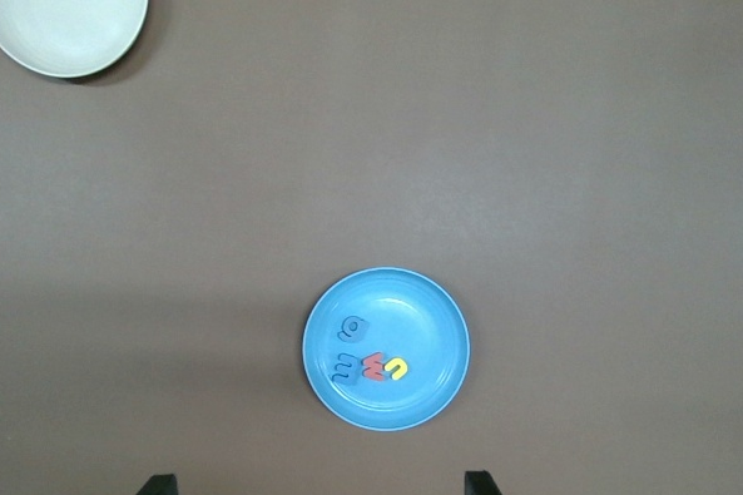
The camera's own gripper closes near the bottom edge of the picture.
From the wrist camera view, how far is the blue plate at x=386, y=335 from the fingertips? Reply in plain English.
Close to 42.8 centimetres.

